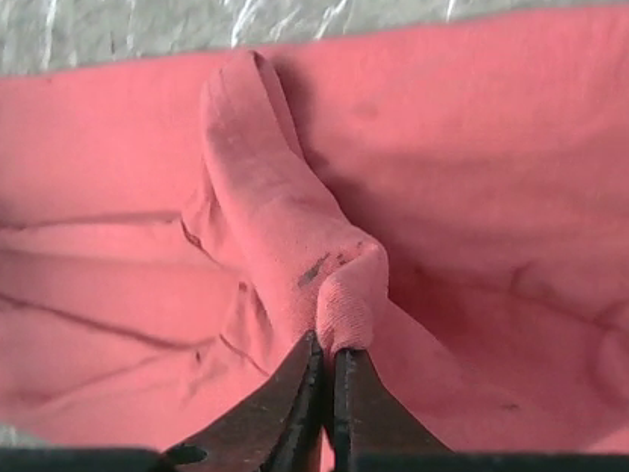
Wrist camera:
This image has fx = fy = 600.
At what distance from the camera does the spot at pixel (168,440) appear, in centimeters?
Roughly 35.8 cm
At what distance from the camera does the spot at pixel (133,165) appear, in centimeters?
Roughly 34.3 cm
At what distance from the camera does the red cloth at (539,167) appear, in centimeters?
Roughly 20.7 cm
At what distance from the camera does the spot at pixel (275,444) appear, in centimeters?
Roughly 7.9 cm
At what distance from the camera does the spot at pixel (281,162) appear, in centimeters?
Roughly 24.0 cm
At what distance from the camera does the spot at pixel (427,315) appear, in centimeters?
Roughly 24.0 cm
